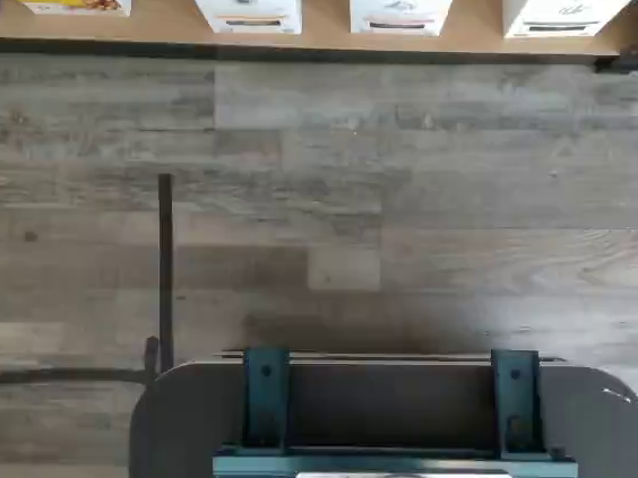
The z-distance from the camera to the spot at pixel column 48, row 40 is 38.1in.
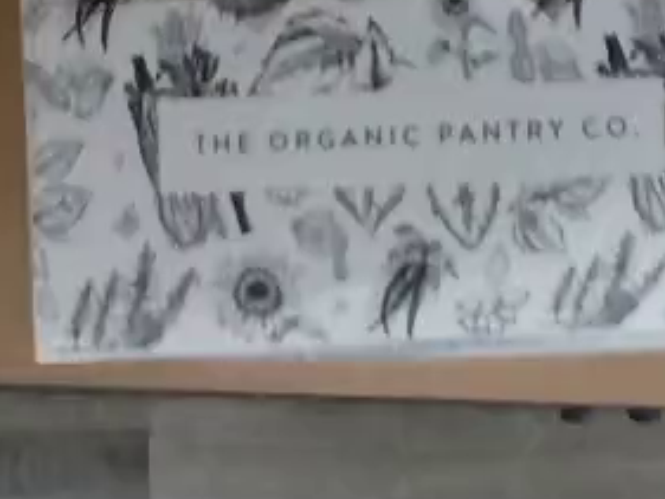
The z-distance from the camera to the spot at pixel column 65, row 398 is 18.7in.
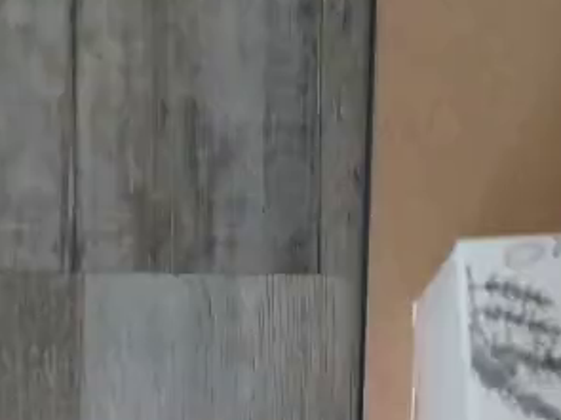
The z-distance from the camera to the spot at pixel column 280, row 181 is 16.3in.
